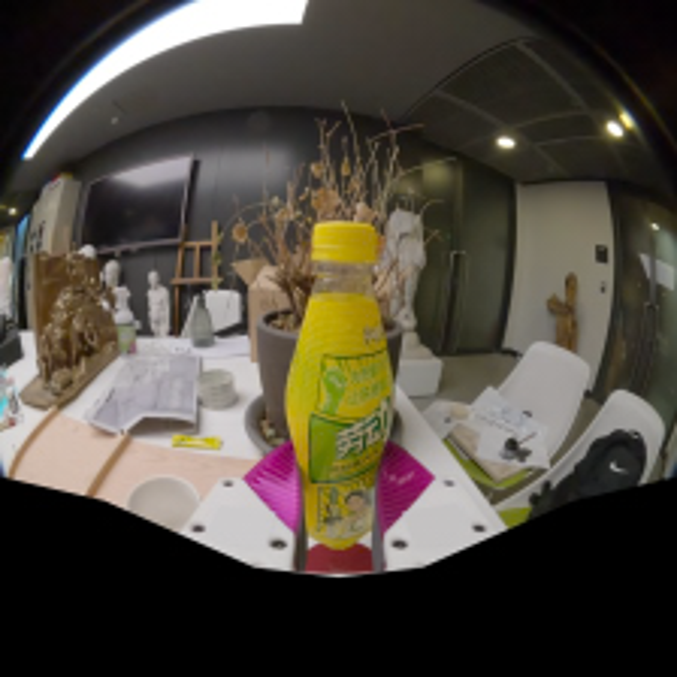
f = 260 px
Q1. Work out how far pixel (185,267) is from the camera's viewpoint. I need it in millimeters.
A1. 2126 mm.

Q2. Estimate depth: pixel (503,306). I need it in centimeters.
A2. 322.9 cm.

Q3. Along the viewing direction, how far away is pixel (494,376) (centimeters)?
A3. 263.0 cm.

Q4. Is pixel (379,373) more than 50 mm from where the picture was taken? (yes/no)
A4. Yes.

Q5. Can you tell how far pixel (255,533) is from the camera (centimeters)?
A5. 6.5 cm.

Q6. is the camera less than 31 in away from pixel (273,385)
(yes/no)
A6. Yes.

